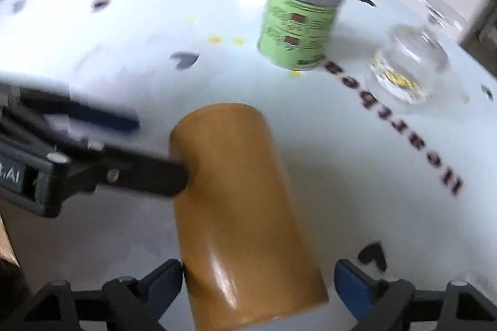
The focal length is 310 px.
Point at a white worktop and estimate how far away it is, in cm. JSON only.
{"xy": [399, 164], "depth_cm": 26.6}
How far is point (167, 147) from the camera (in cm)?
23.1
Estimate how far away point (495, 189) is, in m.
0.280
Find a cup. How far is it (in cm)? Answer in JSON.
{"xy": [241, 219], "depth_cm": 12.3}
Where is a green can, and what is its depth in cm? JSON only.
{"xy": [297, 22], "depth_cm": 25.5}
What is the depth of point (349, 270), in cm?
11.1
